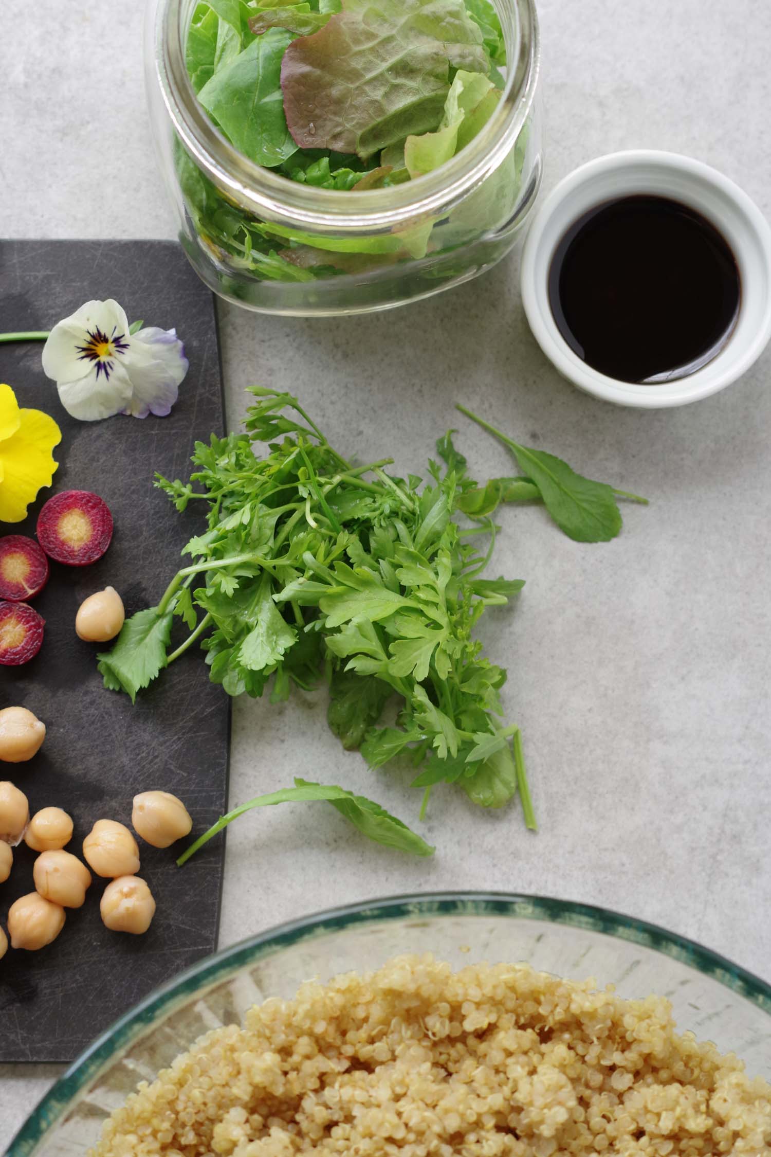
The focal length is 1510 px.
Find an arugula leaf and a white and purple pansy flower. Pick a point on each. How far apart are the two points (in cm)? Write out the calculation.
Arugula leaf: pixel (344, 804), depth ≈ 36.4 cm
White and purple pansy flower: pixel (112, 364), depth ≈ 37.5 cm
Difference across the image ≈ 12.2 cm
Depth difference = 37.5 - 36.4 = 1.1 cm
Distance = √(difference across the image² + depth difference²) = √(12.2² + 1.1²) = 12.2 cm
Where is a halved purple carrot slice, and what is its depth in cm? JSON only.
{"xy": [74, 528], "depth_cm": 37.6}
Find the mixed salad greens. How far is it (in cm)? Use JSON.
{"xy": [359, 590], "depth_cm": 34.7}
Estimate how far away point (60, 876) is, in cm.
36.4
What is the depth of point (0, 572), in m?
0.375
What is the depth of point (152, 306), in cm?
38.4
